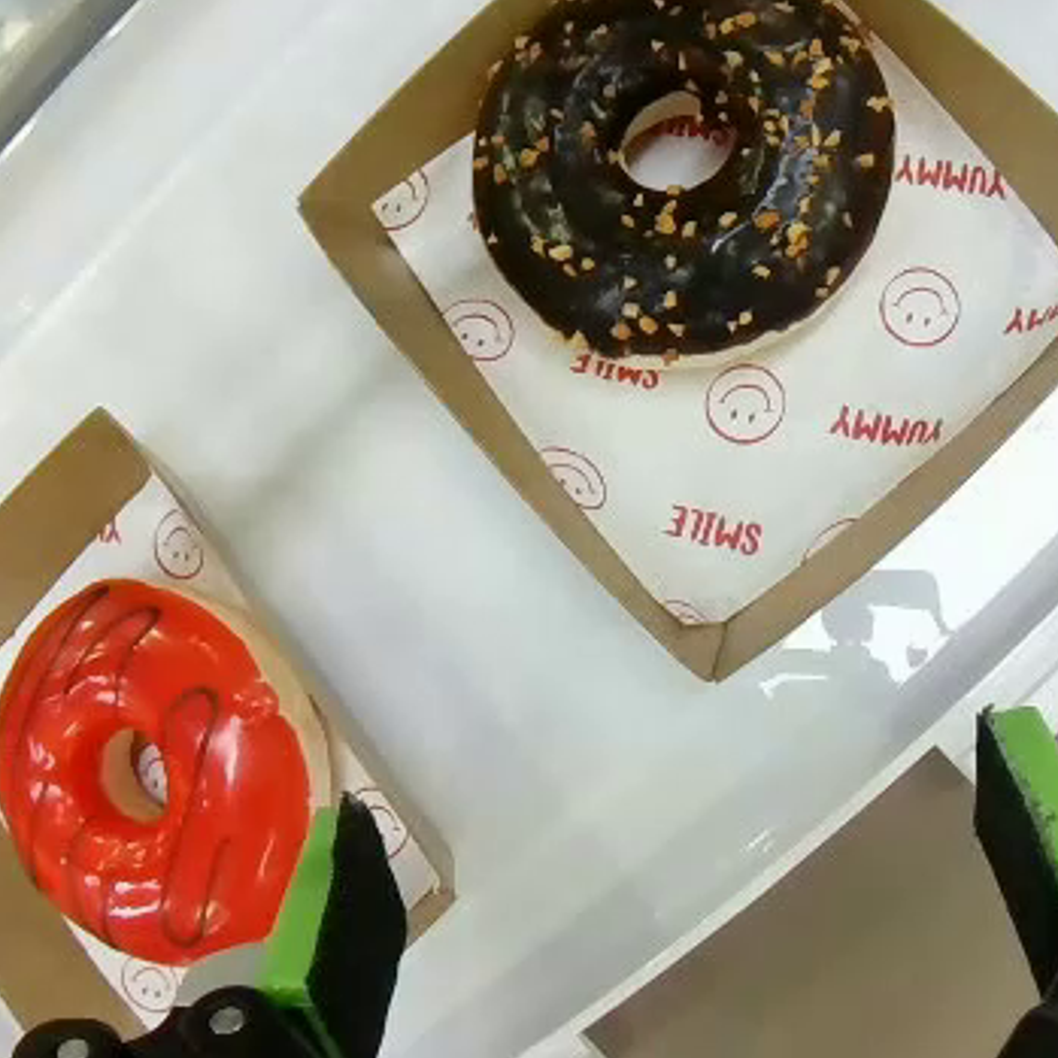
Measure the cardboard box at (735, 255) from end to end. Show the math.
True size ≈ 14.9 cm
Endpoints: (487, 7), (961, 481)
Apparent size = √((961 − 487)² + (481 − 7)²) = 670 px
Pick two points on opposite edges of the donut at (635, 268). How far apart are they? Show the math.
True size ≈ 8.9 cm
Endpoints: (474, 154), (889, 154)
Apparent size = 889 − 474 = 415 px
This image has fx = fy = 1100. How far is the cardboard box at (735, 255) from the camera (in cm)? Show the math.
Distance = focal length × true size / apparent size = 1100 × 14.9 / 670 = 24.5 cm
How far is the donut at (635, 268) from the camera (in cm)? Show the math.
Distance = focal length × true size / apparent size = 1100 × 8.9 / 415 = 23.6 cm
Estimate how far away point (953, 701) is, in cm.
21.2
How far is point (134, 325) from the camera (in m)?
0.280
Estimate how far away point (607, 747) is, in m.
0.239
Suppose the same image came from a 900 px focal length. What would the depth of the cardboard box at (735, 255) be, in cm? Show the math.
Distance = focal length × true size / apparent size = 900 × 14.9 / 670 = 20.0 cm
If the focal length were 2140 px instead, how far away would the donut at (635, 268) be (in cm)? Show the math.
Distance = focal length × true size / apparent size = 2140 × 8.9 / 415 = 45.9 cm
